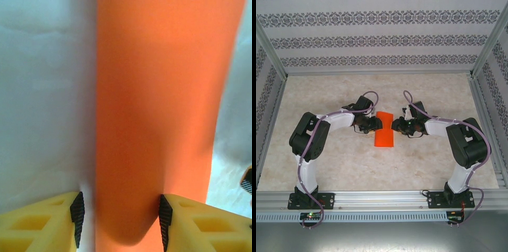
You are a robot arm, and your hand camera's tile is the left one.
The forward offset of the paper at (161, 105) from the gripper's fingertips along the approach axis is 2.7 centimeters.
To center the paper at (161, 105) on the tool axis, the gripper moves 1.9 centimeters right and 3.7 centimeters up.
